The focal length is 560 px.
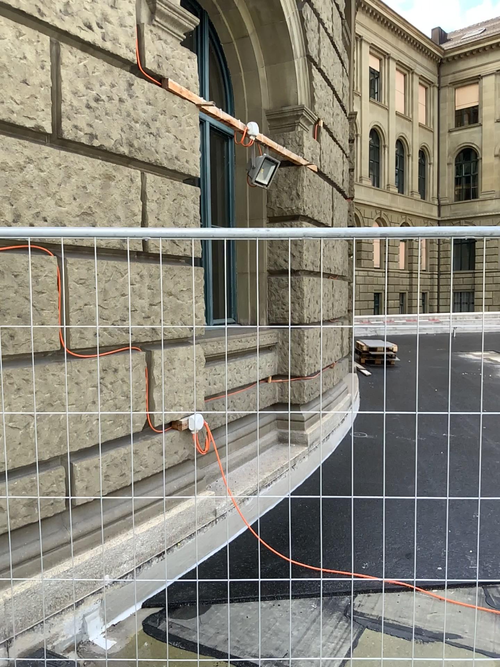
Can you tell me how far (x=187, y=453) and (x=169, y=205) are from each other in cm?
154

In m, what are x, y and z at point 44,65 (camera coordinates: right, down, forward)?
(-0.95, -1.23, 2.57)

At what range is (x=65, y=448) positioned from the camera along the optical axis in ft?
8.68

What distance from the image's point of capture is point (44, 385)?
103 inches

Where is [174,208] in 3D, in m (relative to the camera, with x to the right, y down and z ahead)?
(-0.47, -0.75, 3.40)

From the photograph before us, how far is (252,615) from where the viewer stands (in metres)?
2.96

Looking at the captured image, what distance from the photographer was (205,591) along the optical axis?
313 cm

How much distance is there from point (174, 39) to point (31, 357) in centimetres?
228

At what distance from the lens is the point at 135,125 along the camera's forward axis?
3061 mm

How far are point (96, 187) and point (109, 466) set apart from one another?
1.46 metres

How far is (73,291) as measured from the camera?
2.66m

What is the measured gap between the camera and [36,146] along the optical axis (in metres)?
2.56

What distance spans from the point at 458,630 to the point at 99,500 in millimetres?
1963

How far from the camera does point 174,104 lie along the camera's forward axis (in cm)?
335

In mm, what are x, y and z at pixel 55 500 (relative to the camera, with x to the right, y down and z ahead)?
(-929, 797, 2631)

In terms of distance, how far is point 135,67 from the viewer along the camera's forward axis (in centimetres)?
306

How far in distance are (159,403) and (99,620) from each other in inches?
44.0
